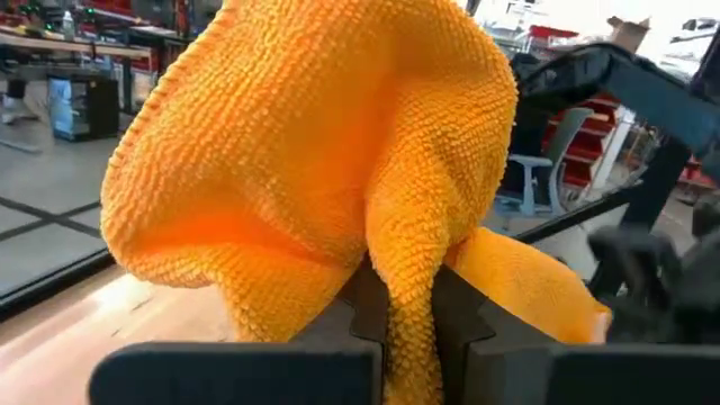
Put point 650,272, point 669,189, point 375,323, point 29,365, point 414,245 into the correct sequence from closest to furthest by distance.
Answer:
point 375,323, point 414,245, point 650,272, point 29,365, point 669,189

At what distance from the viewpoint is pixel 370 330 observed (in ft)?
0.20

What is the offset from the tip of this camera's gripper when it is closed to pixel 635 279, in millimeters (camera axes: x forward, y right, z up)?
(148, 185, -34)

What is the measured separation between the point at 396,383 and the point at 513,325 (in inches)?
1.09

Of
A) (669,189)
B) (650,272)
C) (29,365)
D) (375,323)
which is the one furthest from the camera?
(669,189)

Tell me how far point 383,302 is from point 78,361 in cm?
41.3

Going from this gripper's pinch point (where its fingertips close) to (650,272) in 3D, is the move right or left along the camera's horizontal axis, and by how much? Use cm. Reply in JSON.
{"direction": "right", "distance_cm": 19.4}

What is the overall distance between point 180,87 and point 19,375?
15.71 inches

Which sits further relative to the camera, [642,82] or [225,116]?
[642,82]

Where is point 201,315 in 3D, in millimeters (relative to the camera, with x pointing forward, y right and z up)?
(444, -197, -135)

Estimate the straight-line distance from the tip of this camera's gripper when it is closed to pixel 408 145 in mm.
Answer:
37

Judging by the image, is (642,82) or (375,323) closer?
(375,323)

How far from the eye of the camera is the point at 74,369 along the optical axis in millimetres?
340

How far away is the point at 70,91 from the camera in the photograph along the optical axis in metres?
2.88

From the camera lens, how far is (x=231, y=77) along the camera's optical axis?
8.6cm

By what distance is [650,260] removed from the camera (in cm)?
25.3

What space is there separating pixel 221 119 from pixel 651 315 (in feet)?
1.03

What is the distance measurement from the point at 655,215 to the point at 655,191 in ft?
0.13

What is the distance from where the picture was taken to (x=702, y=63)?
1.672 ft

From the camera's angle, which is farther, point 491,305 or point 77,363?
point 77,363

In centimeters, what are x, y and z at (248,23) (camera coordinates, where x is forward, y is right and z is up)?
(8.7, -2.8, 4.4)

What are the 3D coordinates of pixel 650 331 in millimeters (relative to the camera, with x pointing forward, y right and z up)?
(256, 205, -90)

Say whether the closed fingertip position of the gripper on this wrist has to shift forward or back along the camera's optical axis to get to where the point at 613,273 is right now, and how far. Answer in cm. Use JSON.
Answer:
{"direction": "forward", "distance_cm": 15.8}

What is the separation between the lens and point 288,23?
8.5cm

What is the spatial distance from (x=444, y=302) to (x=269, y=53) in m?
0.07

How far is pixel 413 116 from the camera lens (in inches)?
3.83

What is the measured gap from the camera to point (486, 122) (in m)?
0.10
